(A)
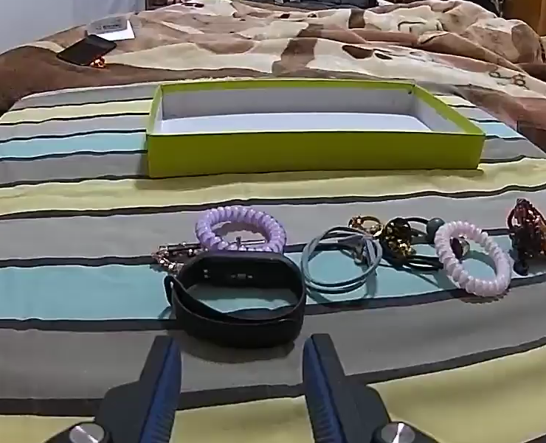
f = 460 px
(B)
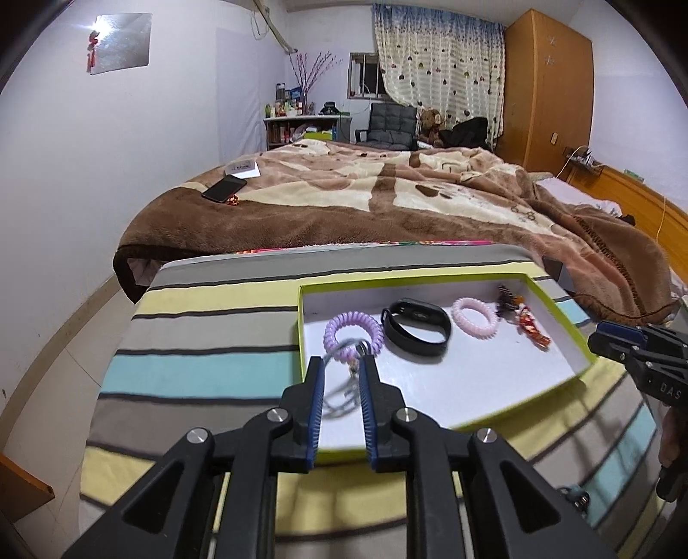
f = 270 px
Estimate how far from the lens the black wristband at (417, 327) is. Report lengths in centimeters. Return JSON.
{"value_cm": 24.3}
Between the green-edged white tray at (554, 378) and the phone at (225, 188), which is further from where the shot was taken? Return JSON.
{"value": "phone"}
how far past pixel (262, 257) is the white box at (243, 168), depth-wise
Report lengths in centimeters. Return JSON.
{"value_cm": 46.2}
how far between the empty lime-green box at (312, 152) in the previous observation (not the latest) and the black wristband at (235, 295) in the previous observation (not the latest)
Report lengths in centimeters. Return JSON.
{"value_cm": 15.4}
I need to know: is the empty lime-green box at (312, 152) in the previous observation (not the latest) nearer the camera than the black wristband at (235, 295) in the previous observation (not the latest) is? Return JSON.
{"value": false}
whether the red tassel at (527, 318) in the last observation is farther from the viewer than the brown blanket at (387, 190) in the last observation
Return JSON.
{"value": false}
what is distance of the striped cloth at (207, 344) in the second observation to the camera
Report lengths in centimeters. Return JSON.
{"value_cm": 21.7}
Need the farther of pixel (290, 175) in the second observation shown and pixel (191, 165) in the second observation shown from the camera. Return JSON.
{"value": "pixel (191, 165) in the second observation shown"}
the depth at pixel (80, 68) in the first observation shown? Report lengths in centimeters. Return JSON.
{"value_cm": 84.7}
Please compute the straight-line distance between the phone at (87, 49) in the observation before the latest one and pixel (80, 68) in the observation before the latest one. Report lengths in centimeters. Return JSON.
{"value_cm": 11.5}
